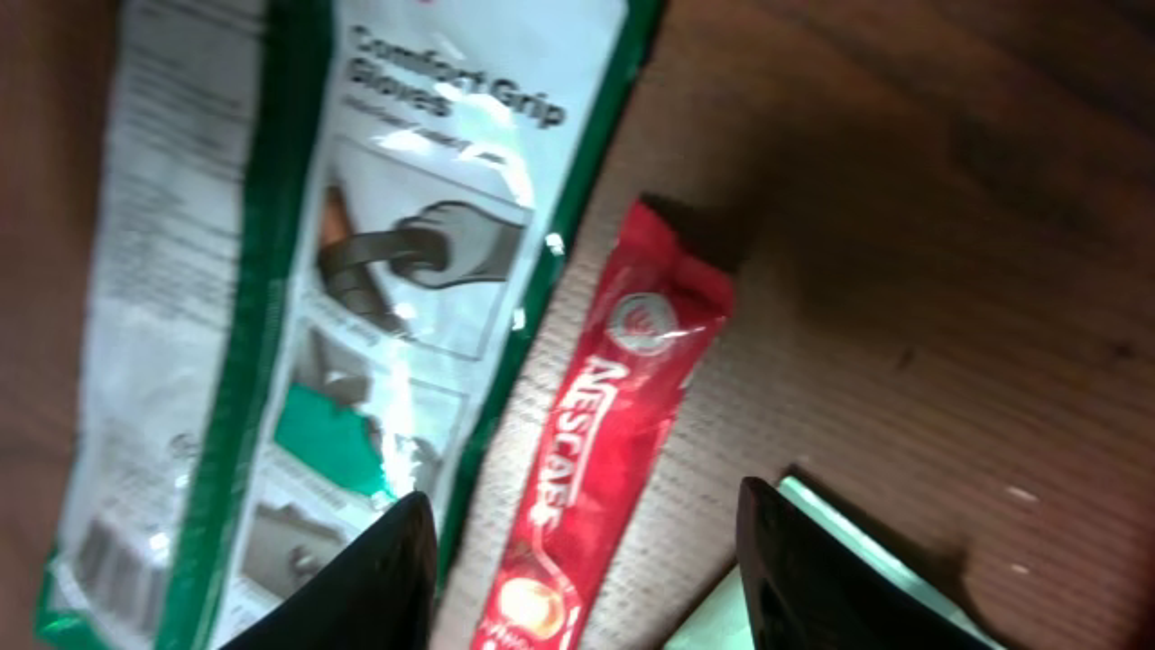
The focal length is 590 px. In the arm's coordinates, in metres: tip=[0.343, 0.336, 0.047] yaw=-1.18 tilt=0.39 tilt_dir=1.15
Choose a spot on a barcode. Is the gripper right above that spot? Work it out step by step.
Barcode: at (121, 580)
Where the gripper would land: (624, 443)
Error right in the image ≈ -0.167 m
Error up in the image ≈ -0.066 m
Image right, in the arm's axes = (cos(yaw), sin(yaw)) = (cos(-1.18), sin(-1.18)) = (0.381, -0.925)
Image up, in the arm's axes = (-sin(yaw), cos(yaw)) = (0.925, 0.381)
Move = error right * image right + error up * image up = -0.167 * (0.381, -0.925) + (-0.066) * (0.925, 0.381) = (-0.125, 0.129) m
Goal = tip + move = (0.343, 0.336) + (-0.125, 0.129) = (0.218, 0.465) m
Length of the move = sqrt((-0.125)^2 + 0.129^2) = 0.180 m
Lined up (within 0.02 m)? 0.180 >= 0.02, so no
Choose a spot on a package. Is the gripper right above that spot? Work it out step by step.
Package: at (354, 150)
Where the gripper would land: (624, 443)
Error right in the image ≈ -0.063 m
Error up in the image ≈ 0.067 m
Image right, in the arm's axes = (cos(yaw), sin(yaw)) = (cos(-1.18), sin(-1.18)) = (0.381, -0.925)
Image up, in the arm's axes = (-sin(yaw), cos(yaw)) = (0.925, 0.381)
Move = error right * image right + error up * image up = -0.063 * (0.381, -0.925) + 0.067 * (0.925, 0.381) = (0.038, 0.084) m
Goal = tip + move = (0.343, 0.336) + (0.038, 0.084) = (0.381, 0.420) m
Length of the move = sqrt(0.038^2 + 0.084^2) = 0.092 m
Lined up (within 0.02 m)? 0.092 >= 0.02, so no
